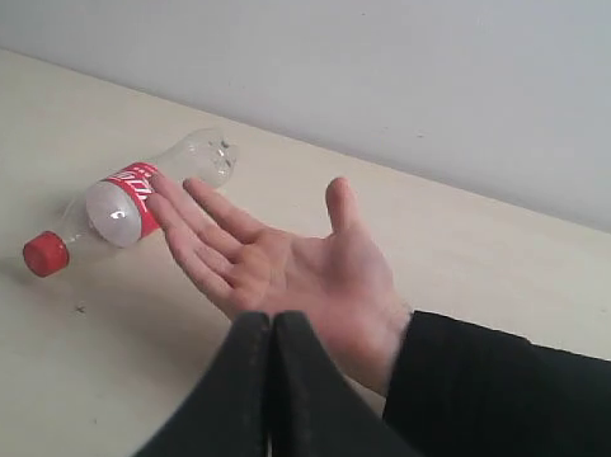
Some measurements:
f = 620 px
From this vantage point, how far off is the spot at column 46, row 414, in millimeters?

398 mm

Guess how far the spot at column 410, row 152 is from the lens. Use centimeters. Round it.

72 cm

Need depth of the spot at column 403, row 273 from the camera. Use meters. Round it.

0.57 m

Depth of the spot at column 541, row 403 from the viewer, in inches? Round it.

11 in

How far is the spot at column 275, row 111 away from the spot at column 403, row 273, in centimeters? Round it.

29 cm

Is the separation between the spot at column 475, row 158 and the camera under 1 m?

yes

